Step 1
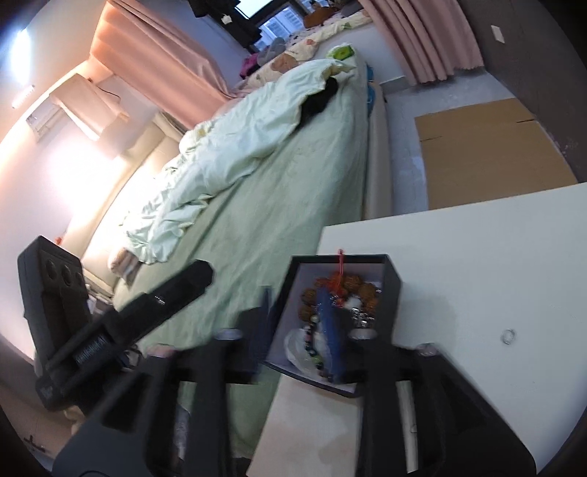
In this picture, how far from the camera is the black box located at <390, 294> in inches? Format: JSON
{"result_in": 6.9}
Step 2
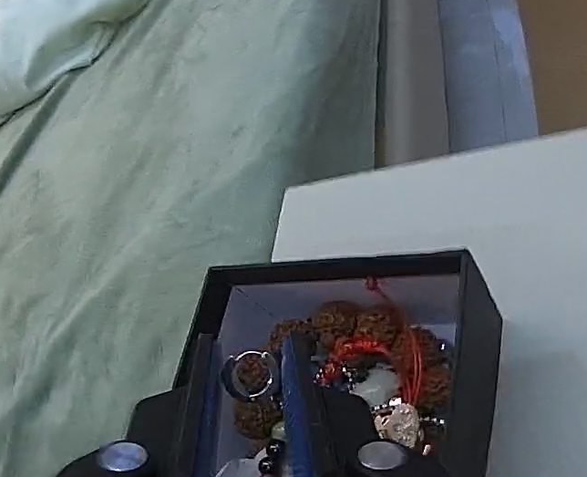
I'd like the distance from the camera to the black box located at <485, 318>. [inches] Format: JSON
{"result_in": 7.3}
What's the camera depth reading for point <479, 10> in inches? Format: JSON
{"result_in": 37.5}
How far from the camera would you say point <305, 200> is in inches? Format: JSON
{"result_in": 11.9}
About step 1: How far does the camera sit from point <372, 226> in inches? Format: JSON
{"result_in": 10.7}
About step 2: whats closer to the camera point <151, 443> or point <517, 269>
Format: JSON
{"result": "point <151, 443>"}
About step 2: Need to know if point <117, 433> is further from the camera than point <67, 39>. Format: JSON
{"result": false}
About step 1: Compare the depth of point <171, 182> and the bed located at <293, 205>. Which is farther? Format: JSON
{"result": "point <171, 182>"}
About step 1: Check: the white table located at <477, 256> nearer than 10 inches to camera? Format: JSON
{"result": true}
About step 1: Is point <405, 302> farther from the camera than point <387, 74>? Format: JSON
{"result": false}
